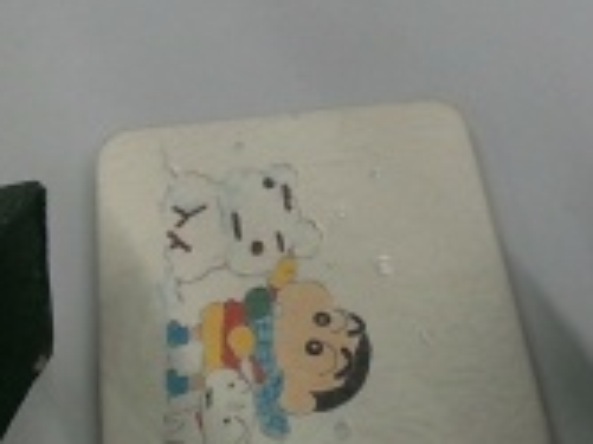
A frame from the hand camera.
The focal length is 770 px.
Which object has the greater depth, the surface at (175, 321) or the surface at (122, 62)?
the surface at (122, 62)
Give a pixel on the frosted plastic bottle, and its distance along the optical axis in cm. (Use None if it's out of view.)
None
Can you tell how far the surface at (378, 396) is from the camera in cm?
10.3 cm
What depth does the camera see the small square coaster seen at (314, 314) at in cm? (Use None if it's out of view.)
10.7 cm
